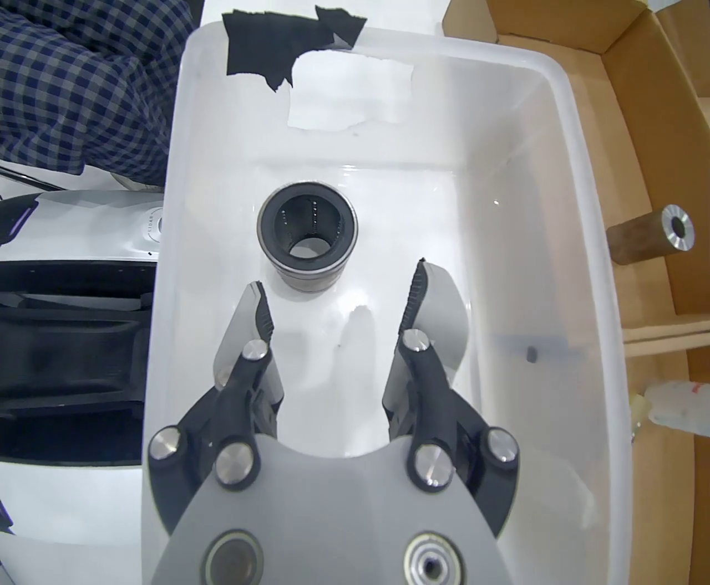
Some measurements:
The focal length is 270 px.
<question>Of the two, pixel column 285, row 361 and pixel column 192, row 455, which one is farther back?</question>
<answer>Pixel column 285, row 361</answer>
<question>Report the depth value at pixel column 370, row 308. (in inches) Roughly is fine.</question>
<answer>About 8 in</answer>
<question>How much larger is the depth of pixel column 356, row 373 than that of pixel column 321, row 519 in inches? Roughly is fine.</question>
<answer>About 6 in</answer>
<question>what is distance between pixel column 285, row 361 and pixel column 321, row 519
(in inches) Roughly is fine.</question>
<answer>About 6 in</answer>
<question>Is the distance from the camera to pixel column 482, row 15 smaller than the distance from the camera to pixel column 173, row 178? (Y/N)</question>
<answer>N</answer>
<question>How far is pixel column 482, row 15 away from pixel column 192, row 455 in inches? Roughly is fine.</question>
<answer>About 12 in</answer>
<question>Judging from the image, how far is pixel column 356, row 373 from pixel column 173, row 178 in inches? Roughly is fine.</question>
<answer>About 6 in</answer>
